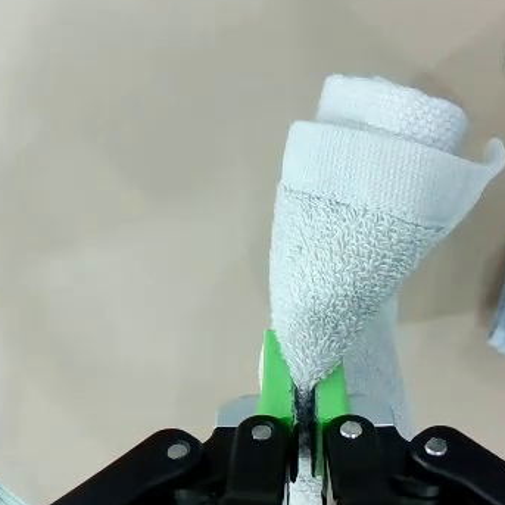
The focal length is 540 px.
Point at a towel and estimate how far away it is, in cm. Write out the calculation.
Position in the image: (376, 184)
Edge pixels: (316, 383), (416, 90)
Size in pixels = √((416 − 316)² + (383 − 90)²) = 310 px
Physical size ≈ 7.2 cm
Distance = focal length × physical size ÷ size in pixels = 540 × 7.2 ÷ 310 = 12.5 cm
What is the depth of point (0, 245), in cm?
49.4
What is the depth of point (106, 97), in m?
0.426
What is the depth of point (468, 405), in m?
0.326
